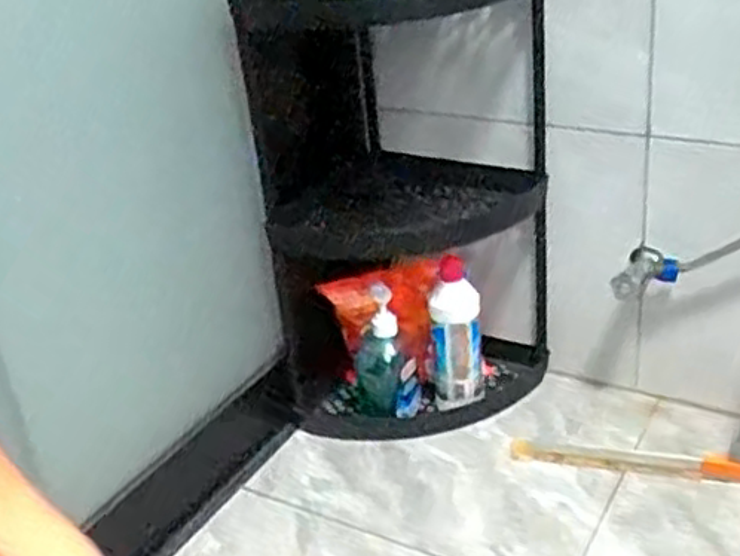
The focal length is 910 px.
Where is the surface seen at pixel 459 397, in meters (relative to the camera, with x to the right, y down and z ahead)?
(0.114, 0.152, 1.160)

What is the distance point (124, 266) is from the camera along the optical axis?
100.9cm

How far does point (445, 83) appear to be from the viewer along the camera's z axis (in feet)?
3.759

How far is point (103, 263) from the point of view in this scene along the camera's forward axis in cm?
100.6

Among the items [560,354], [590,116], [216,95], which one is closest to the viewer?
[216,95]

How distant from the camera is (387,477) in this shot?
3.588ft

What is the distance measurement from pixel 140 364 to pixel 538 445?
48.3 centimetres

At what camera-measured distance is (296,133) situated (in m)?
1.169

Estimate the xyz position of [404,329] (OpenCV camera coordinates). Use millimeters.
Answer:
(46, 67, 1194)

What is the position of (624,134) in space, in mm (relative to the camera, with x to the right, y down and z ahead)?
(296, -166, 1047)

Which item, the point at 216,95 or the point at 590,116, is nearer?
the point at 216,95

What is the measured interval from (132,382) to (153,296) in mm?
99

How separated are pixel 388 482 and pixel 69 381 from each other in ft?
1.257

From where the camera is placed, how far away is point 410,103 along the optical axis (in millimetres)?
1192

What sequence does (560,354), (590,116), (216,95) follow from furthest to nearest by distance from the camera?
1. (560,354)
2. (590,116)
3. (216,95)

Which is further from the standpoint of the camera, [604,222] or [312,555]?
[604,222]

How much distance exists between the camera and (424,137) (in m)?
1.196

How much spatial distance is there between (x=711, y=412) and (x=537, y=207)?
0.340m

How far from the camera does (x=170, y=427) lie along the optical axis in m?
1.029

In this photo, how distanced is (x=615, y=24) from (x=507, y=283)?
353 mm

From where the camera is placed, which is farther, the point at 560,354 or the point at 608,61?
the point at 560,354

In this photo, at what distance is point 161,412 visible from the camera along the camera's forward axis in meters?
1.027

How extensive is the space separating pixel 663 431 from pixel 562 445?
12.1 cm
